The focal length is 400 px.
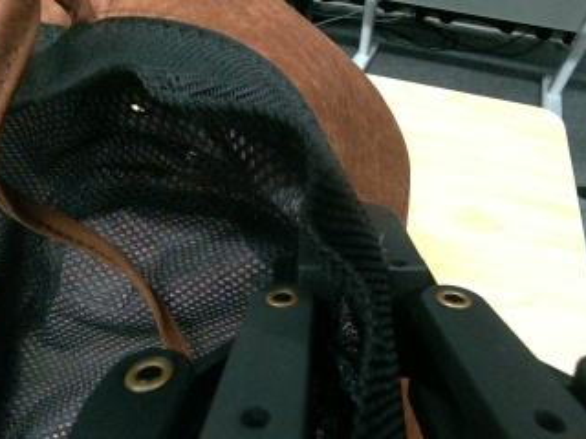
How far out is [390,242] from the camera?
0.298 feet

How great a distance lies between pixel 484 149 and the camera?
36.2cm

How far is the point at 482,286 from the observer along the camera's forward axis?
0.266 m

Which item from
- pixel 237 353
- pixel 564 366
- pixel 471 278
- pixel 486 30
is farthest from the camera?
pixel 486 30

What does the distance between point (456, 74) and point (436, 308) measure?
177.5 centimetres

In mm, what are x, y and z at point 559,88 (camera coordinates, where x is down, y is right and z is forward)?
(-486, 988, 1434)

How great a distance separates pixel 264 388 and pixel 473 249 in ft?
0.883

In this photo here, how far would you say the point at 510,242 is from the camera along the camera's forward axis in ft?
0.956

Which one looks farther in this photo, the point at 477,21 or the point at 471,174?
the point at 477,21

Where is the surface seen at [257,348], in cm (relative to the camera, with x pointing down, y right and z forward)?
(2.0, -0.5, 6.2)

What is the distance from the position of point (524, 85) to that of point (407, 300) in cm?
182.0

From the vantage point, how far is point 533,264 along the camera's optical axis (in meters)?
0.278

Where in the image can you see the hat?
(348, 275)

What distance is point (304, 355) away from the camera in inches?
2.36

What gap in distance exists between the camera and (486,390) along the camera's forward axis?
0.170 feet

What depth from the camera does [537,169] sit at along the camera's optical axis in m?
0.345

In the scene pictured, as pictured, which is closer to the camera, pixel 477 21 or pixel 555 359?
pixel 555 359

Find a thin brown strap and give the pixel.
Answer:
[54,224]

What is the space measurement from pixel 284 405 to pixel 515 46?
2.145m
